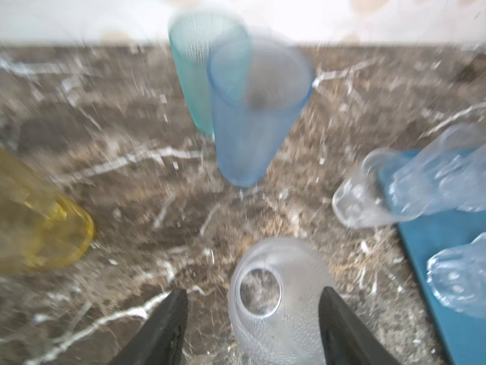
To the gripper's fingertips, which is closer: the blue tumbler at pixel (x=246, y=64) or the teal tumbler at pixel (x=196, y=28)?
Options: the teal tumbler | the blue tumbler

the blue tumbler

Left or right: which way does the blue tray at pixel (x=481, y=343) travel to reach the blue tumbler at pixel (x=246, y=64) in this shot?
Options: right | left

left

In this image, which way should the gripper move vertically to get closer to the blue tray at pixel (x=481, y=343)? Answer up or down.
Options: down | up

down

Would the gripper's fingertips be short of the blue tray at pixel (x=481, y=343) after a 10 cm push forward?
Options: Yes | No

No

